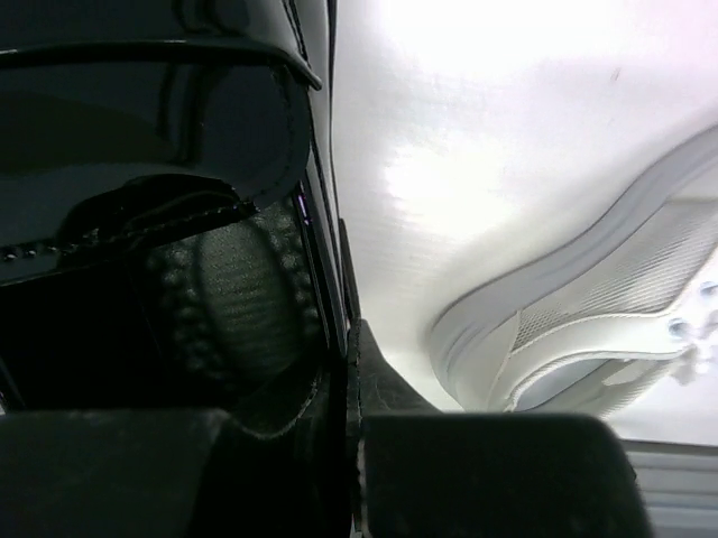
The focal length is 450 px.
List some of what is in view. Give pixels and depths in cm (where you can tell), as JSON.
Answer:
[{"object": "black dress shoe", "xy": [168, 168]}, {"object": "white sneaker", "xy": [606, 314], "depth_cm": 19.9}]

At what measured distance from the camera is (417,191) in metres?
0.231

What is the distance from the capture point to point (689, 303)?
191 mm

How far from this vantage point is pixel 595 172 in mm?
233

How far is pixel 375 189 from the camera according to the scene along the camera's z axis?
229mm

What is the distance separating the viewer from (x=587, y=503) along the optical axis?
3.0 centimetres

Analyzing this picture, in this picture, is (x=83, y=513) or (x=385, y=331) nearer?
(x=83, y=513)

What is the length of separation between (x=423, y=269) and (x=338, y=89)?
0.108 meters

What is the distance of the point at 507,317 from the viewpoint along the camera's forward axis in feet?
0.768

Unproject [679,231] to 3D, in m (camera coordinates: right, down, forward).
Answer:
(0.146, -0.019, 0.201)

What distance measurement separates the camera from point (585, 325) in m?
0.201

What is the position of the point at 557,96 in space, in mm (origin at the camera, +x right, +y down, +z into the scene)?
(95, -85, 213)

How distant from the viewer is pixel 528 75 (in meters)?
0.207

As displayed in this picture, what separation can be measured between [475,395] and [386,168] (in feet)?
0.406

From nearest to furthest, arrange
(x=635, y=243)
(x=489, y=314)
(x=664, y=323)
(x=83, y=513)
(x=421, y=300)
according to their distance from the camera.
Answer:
(x=83, y=513)
(x=664, y=323)
(x=635, y=243)
(x=489, y=314)
(x=421, y=300)

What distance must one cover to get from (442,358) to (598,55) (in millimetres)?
172

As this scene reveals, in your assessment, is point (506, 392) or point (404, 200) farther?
point (404, 200)

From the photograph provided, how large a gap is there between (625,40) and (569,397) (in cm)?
18.1
